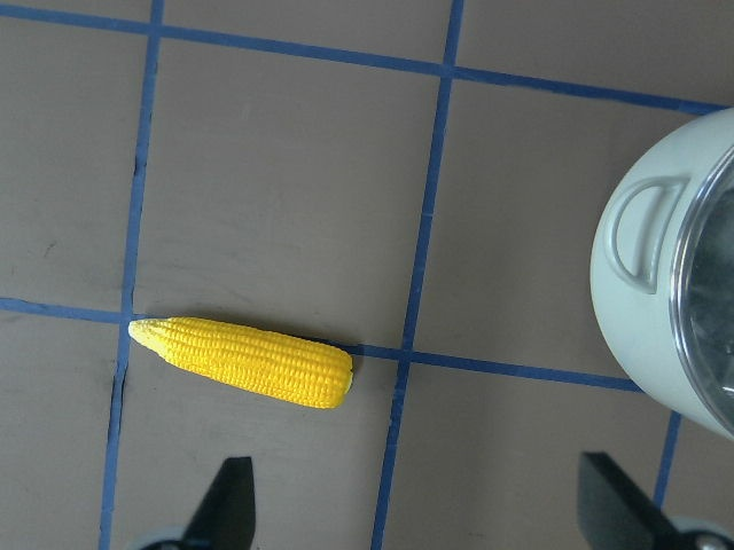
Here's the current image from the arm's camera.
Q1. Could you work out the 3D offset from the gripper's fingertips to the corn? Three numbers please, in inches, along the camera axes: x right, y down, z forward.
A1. -3.1, 0.5, 9.8

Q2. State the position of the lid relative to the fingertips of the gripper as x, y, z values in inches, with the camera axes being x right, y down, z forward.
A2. 9.6, -1.6, 9.7

